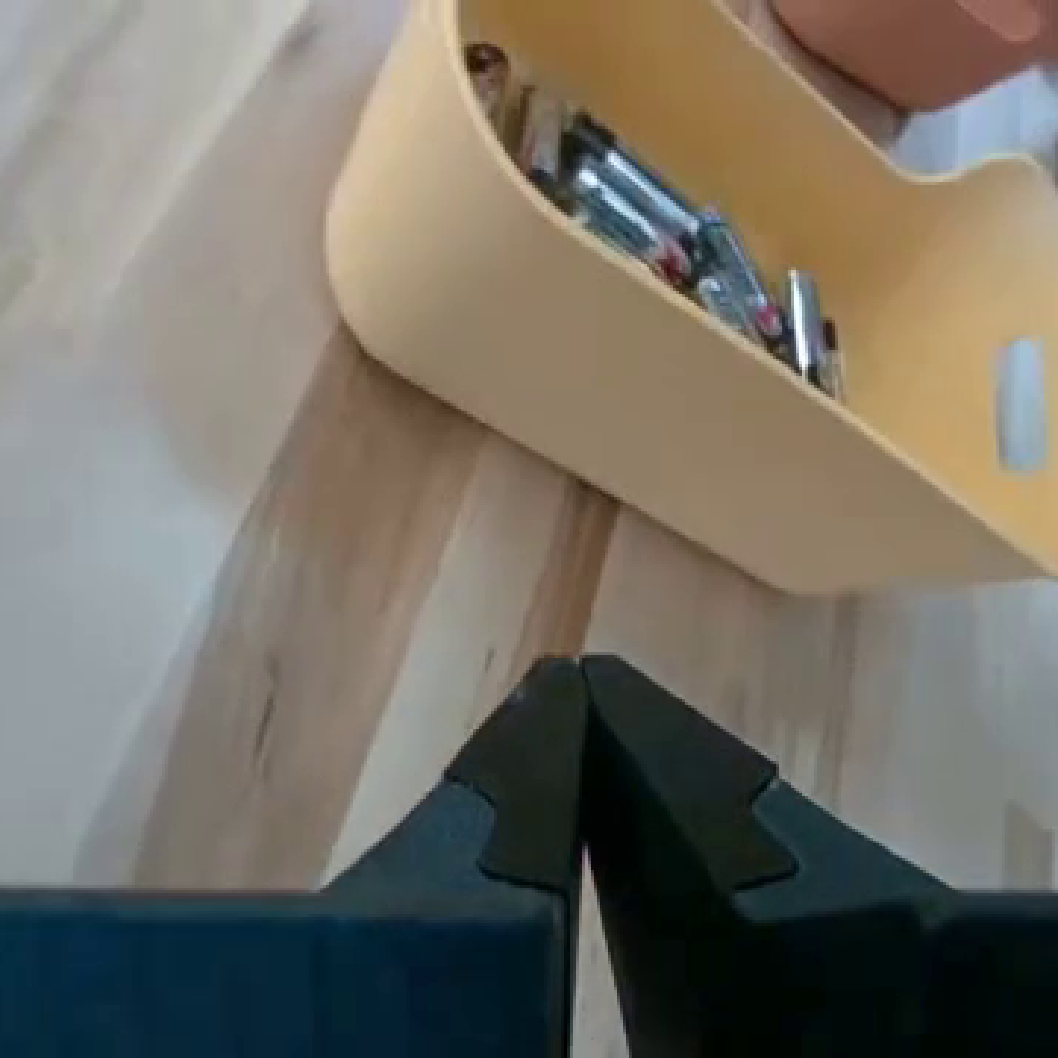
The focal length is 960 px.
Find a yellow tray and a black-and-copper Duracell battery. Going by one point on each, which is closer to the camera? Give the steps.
Yellow tray: pixel (859, 495), depth ≈ 20.3 cm
Black-and-copper Duracell battery: pixel (727, 263), depth ≈ 29.1 cm
Depths: 20.3 < 29.1
Answer: yellow tray
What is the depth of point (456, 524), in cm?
22.3
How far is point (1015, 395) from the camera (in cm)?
27.3
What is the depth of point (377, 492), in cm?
21.3
